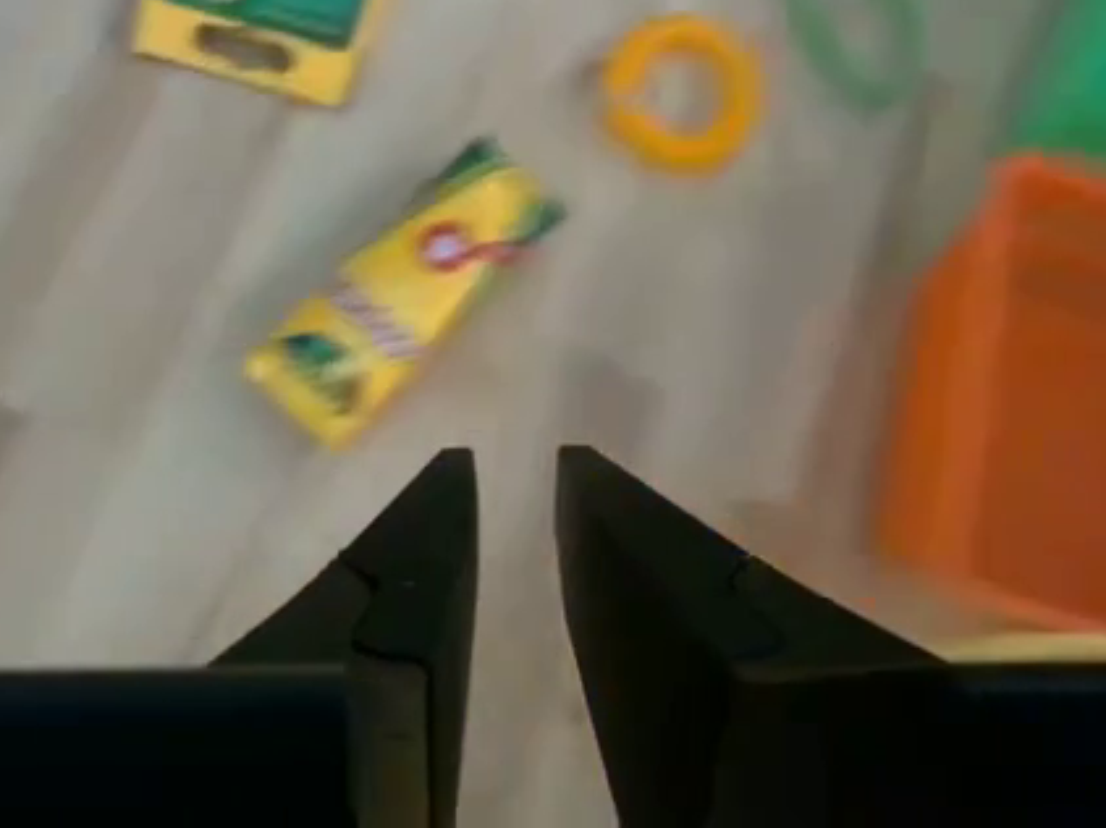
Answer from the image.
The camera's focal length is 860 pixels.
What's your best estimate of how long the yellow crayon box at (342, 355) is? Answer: 3.7 inches
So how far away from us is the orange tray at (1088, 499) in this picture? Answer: 9.7 inches
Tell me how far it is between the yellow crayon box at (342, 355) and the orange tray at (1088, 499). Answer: 8.6 inches
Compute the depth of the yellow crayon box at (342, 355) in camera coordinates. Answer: 8.9 inches
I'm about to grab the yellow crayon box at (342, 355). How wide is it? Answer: 1.3 inches
